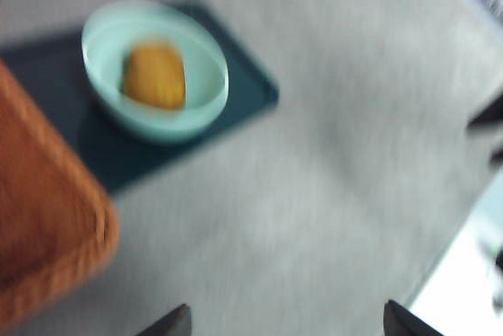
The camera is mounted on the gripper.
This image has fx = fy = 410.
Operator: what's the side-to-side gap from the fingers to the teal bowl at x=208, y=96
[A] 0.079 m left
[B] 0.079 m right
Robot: [A] 0.079 m left
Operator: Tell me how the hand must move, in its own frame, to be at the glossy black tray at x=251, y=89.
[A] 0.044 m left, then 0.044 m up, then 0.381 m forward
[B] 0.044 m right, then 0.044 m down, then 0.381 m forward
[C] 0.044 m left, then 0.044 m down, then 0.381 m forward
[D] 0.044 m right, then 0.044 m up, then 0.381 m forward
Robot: [A] 0.044 m left, then 0.044 m up, then 0.381 m forward
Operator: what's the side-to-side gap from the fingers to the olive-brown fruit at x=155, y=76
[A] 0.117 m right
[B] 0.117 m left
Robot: [B] 0.117 m left
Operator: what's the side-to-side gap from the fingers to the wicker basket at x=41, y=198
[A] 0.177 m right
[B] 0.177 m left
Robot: [B] 0.177 m left
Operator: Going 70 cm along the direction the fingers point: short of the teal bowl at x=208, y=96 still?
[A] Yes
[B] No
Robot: [B] No
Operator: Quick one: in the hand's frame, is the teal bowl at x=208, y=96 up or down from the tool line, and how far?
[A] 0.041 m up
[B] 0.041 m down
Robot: [A] 0.041 m up
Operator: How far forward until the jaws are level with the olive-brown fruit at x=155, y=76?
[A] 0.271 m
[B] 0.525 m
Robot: [A] 0.271 m
